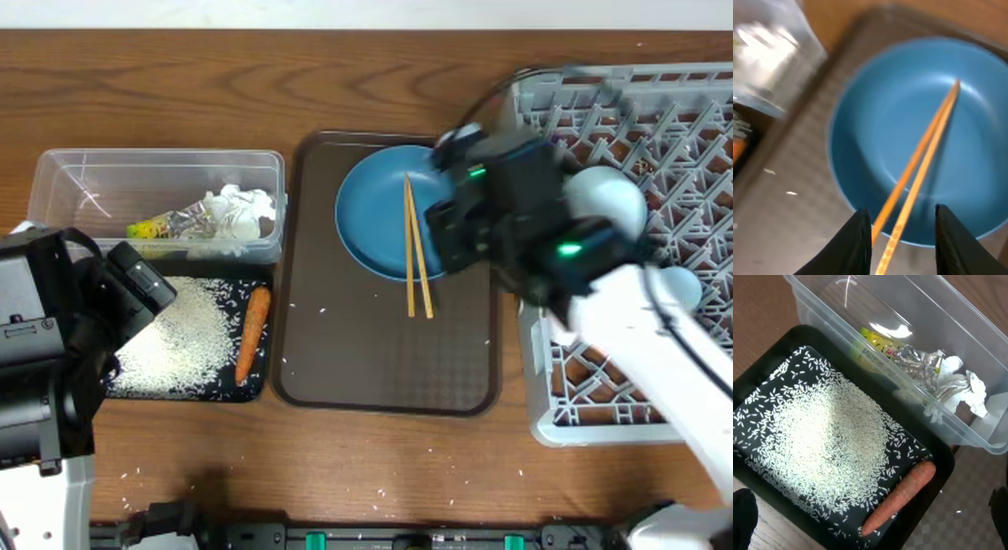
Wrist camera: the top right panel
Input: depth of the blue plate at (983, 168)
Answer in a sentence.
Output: In this image, the depth of the blue plate at (983, 168) is roughly 25.1 cm.
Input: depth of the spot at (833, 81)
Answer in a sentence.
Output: In this image, the depth of the spot at (833, 81) is roughly 32.7 cm.
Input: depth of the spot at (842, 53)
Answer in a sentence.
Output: In this image, the depth of the spot at (842, 53) is roughly 33.2 cm.
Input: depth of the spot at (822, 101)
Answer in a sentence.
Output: In this image, the depth of the spot at (822, 101) is roughly 32.4 cm.
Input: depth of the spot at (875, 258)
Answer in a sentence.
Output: In this image, the depth of the spot at (875, 258) is roughly 26.0 cm.
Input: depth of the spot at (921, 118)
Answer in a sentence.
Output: In this image, the depth of the spot at (921, 118) is roughly 28.1 cm.
